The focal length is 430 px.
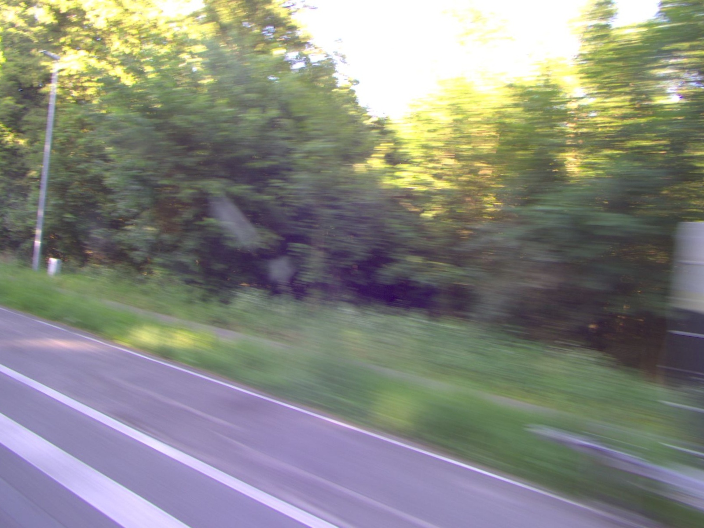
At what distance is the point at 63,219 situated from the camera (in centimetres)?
1735

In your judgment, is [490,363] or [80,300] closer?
[490,363]

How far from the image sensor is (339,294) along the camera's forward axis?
14.9 metres

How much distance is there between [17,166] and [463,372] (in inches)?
908

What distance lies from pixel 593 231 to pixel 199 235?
1050cm

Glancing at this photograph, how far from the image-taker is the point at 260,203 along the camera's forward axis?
12.8 metres

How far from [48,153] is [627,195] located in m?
19.6

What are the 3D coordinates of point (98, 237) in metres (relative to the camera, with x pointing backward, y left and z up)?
(-16.99, 10.20, 1.03)

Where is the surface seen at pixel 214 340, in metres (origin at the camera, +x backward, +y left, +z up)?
(-7.85, 2.53, -1.35)

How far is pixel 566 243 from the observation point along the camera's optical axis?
8.23 m

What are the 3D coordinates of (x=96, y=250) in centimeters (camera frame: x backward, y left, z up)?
(-1790, 1083, 55)

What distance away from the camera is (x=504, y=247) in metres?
9.87

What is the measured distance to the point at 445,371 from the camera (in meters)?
8.33

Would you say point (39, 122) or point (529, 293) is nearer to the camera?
point (529, 293)

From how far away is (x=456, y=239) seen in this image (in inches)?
610

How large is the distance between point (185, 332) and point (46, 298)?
3616 millimetres

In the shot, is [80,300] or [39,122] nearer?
[80,300]

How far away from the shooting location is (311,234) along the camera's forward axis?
549 inches

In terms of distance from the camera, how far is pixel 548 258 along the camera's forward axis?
8808mm

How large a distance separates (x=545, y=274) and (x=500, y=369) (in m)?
2.51

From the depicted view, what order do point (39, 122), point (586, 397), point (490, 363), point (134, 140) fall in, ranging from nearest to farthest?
point (586, 397), point (490, 363), point (134, 140), point (39, 122)

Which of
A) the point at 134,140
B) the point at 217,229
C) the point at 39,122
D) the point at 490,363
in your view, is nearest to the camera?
the point at 490,363

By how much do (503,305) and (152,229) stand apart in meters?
11.3
